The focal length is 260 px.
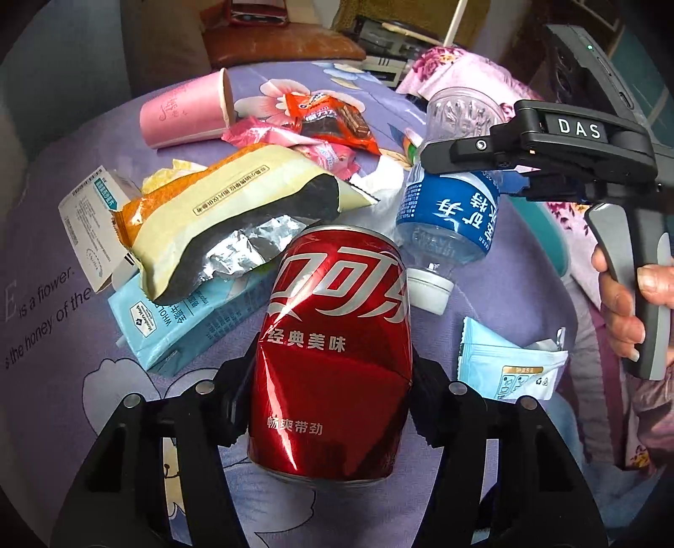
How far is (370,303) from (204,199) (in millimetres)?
93

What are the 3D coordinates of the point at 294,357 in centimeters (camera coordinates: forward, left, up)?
(8.3, 1.2, -2.8)

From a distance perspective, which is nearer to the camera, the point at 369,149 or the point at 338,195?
the point at 338,195

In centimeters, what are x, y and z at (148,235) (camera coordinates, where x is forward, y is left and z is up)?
(10.5, 9.0, 1.9)

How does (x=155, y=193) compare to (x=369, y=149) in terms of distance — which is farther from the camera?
(x=369, y=149)

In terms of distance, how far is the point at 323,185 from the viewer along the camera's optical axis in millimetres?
126

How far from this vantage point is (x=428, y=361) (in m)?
0.094

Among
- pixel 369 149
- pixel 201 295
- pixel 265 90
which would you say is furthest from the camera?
pixel 265 90

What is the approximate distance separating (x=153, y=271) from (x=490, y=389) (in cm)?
20.9

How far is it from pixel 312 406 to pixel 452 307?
0.149m

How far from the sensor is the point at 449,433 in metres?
0.061

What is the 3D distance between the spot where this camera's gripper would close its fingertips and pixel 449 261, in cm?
8.2

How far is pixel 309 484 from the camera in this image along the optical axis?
69mm

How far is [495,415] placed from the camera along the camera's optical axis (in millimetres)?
63

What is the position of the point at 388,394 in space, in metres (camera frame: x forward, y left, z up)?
(0.081, -0.020, -0.041)

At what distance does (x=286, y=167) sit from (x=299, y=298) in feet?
0.243

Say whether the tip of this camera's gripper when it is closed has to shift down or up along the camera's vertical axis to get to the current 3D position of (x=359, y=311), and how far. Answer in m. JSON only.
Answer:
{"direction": "up", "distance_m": 0.022}

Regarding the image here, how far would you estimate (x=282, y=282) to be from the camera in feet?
0.335

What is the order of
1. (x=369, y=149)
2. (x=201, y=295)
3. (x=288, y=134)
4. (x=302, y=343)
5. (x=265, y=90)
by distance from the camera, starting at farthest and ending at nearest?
(x=265, y=90) > (x=369, y=149) > (x=288, y=134) > (x=201, y=295) > (x=302, y=343)

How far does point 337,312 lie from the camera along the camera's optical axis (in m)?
0.090

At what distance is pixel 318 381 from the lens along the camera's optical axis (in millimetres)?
79

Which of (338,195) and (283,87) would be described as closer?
(338,195)

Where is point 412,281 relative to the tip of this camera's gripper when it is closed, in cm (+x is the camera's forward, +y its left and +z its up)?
(1.2, -4.7, 3.1)

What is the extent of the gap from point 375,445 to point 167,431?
2.75 inches

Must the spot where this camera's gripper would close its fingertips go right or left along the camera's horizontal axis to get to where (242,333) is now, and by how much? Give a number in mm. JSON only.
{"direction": "left", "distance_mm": 52}

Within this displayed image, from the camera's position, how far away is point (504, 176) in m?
0.155

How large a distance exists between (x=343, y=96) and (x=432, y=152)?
10.06 inches
